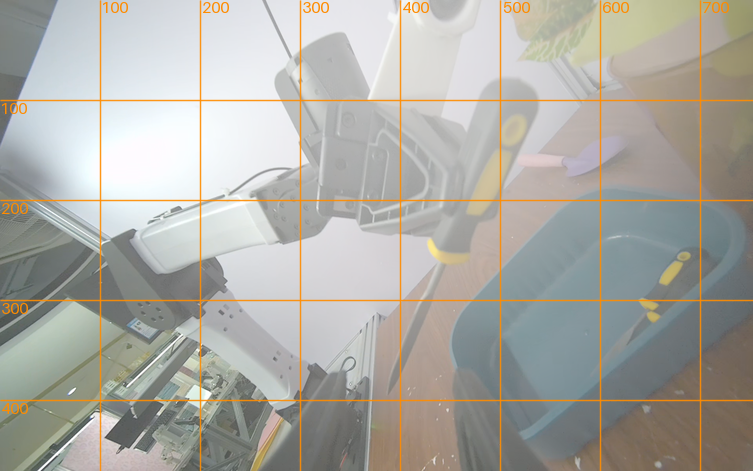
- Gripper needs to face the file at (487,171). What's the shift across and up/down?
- 3.4 centimeters right and 6.6 centimeters up should do it.
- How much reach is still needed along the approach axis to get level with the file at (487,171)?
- About 2.8 centimeters along the axis.
